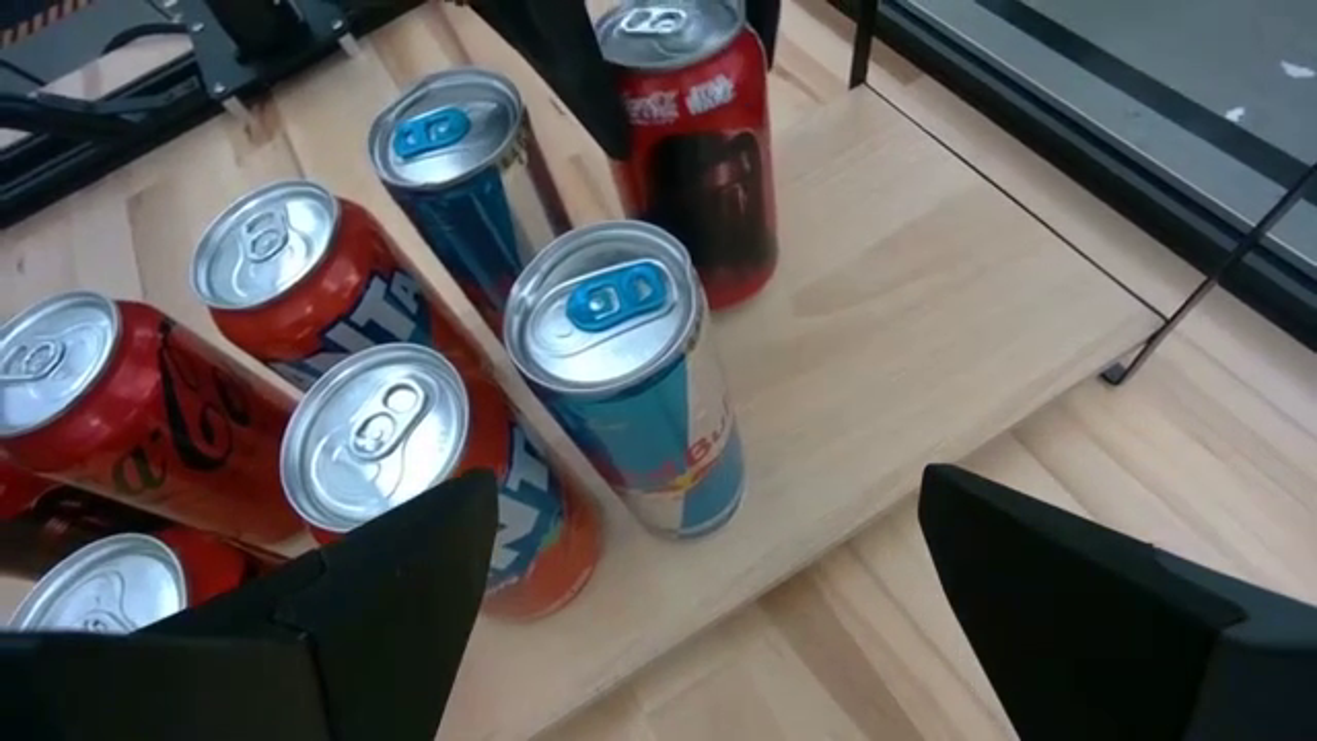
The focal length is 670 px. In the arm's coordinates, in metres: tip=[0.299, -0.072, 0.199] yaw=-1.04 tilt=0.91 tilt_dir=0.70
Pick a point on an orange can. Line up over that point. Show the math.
Orange can: at (396, 429)
Spot straight below the gripper: (777, 662)
Offset right in the picture ≈ -0.088 m
Offset up in the picture ≈ 0.039 m
Picture right, in the arm's axes = (cos(yaw), sin(yaw)) = (cos(-1.04), sin(-1.04)) = (0.506, -0.862)
Picture up, in the arm's axes = (-sin(yaw), cos(yaw)) = (0.862, 0.506)
Move = offset right × picture right + offset up × picture up = -0.088 × (0.506, -0.862) + 0.039 × (0.862, 0.506) = (-0.011, 0.096) m
Target = tip + move = (0.299, -0.072) + (-0.011, 0.096) = (0.288, 0.024) m
Length of the move = √((-0.011)² + 0.096²) = 0.097 m
Already lined up (within 0.02 m)? 0.097 ≥ 0.02, so no
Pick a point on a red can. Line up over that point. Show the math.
Red can: at (138, 420)
Spot straight below the gripper: (777, 662)
Offset right in the picture ≈ -0.194 m
Offset up in the picture ≈ 0.058 m
Picture right, in the arm's axes = (cos(yaw), sin(yaw)) = (cos(-1.04), sin(-1.04)) = (0.506, -0.862)
Picture up, in the arm's axes = (-sin(yaw), cos(yaw)) = (0.862, 0.506)
Move = offset right × picture right + offset up × picture up = -0.194 × (0.506, -0.862) + 0.058 × (0.862, 0.506) = (-0.048, 0.197) m
Target = tip + move = (0.299, -0.072) + (-0.048, 0.197) = (0.251, 0.125) m
Length of the move = √((-0.048)² + 0.197²) = 0.203 m
Already lined up (within 0.02 m)? 0.203 ≥ 0.02, so no
